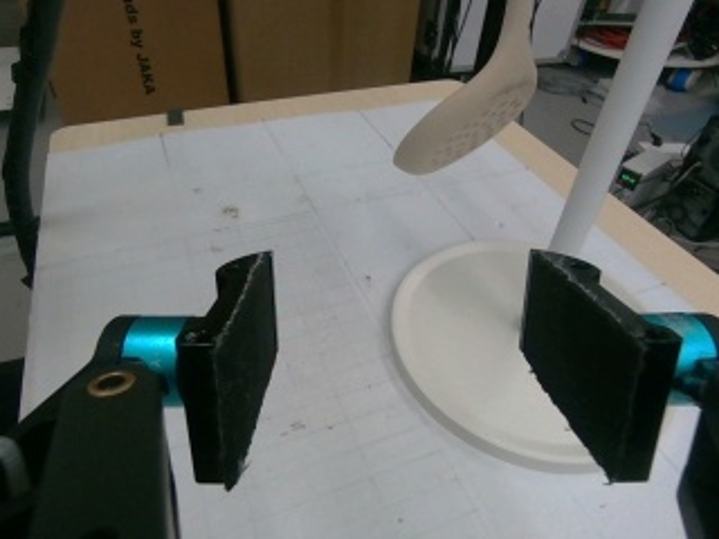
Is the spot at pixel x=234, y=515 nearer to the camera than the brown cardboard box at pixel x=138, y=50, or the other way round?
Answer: the spot at pixel x=234, y=515
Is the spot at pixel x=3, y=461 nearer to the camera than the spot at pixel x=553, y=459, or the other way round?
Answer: the spot at pixel x=3, y=461
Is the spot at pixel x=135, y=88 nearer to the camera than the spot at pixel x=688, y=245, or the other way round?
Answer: the spot at pixel x=688, y=245
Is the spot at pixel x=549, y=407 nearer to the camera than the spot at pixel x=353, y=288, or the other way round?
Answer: the spot at pixel x=549, y=407
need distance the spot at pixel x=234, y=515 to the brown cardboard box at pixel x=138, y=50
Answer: 195.3 cm
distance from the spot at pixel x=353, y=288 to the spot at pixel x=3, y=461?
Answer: 34.6 cm
